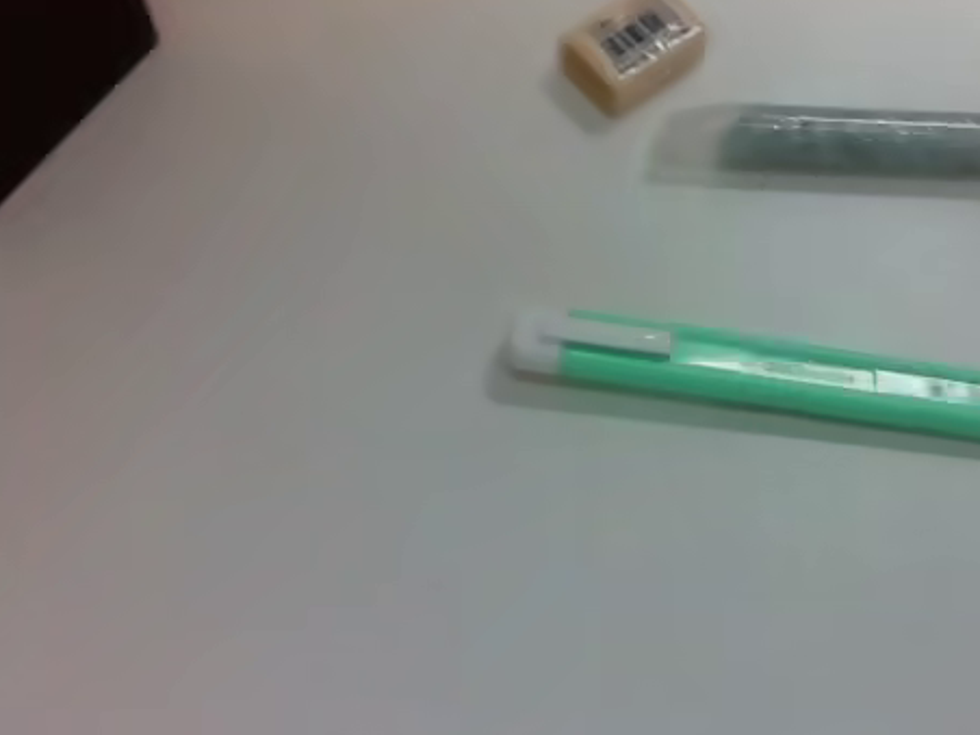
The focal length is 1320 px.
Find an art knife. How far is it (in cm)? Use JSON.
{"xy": [785, 376], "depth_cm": 29.5}
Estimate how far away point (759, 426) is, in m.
0.301
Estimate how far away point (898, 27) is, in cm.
35.2
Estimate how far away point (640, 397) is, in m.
0.302
